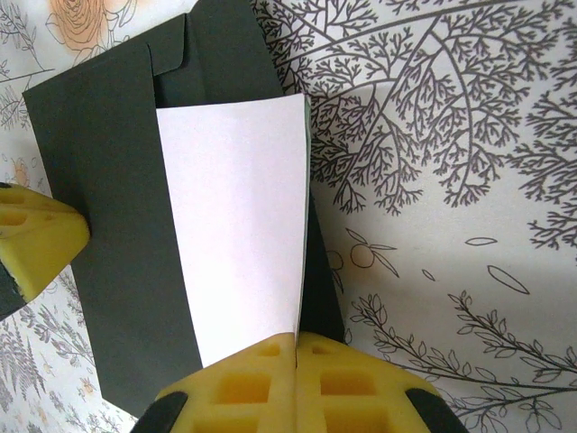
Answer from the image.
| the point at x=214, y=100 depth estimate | 10.5 cm |
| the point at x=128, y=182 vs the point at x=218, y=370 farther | The point at x=128, y=182 |
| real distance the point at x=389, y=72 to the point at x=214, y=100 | 5.2 cm |
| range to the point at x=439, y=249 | 8.1 cm |
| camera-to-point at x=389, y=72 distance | 7.8 cm |
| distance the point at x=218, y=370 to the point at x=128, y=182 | 9.7 cm |
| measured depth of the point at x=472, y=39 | 6.8 cm |
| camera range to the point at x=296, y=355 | 7.6 cm |
